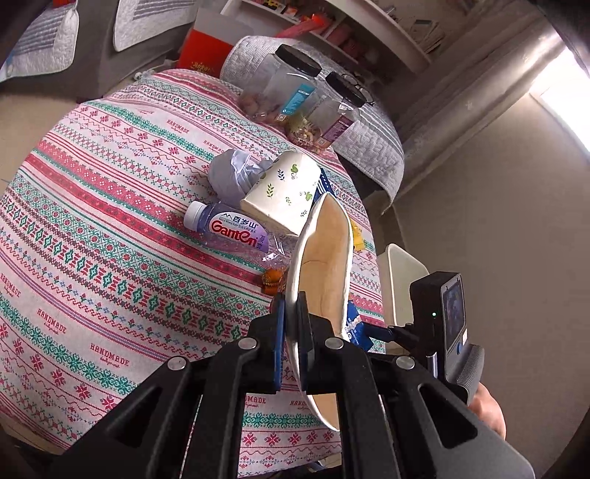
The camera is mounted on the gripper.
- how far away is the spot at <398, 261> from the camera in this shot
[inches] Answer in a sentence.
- From where the picture was taken, the spot at <398, 261> is about 20.9 inches away.
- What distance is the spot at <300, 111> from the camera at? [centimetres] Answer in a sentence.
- From the viewpoint of this photo, the spot at <300, 111> is 39.7 centimetres away.
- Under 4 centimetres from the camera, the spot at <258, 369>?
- nope
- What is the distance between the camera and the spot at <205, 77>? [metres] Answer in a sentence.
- In this image, the depth of the spot at <205, 77> is roughly 0.366 metres.
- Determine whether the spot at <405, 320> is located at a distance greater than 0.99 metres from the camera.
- nope
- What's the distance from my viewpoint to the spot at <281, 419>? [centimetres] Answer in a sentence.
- The distance between the lens and the spot at <281, 419> is 19.7 centimetres.
